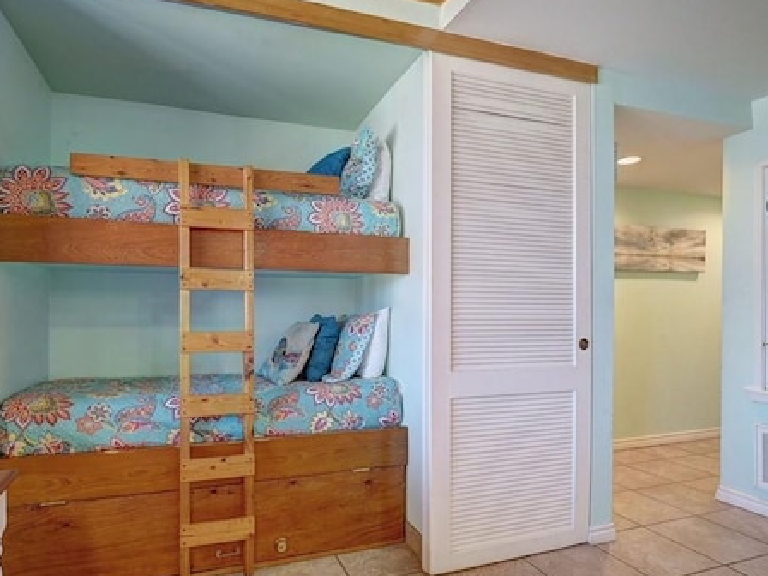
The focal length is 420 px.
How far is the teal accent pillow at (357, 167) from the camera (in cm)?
229.9
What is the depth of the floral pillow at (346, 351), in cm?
236.1
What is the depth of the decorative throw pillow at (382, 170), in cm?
231.4
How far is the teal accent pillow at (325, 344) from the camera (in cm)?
245.3
